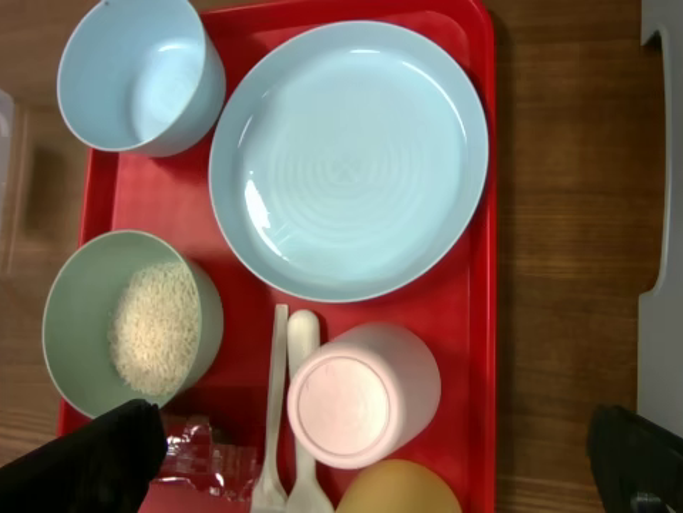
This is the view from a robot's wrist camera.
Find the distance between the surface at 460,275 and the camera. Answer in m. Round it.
0.28 meters or so.
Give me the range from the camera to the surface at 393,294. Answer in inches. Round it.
The depth is 12 inches.
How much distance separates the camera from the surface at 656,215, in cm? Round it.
The surface at 656,215 sits about 26 centimeters away.
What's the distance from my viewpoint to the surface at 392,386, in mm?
I'd say 205 millimeters.
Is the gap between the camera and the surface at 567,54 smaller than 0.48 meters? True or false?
True.
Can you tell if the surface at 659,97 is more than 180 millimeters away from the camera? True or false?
True.
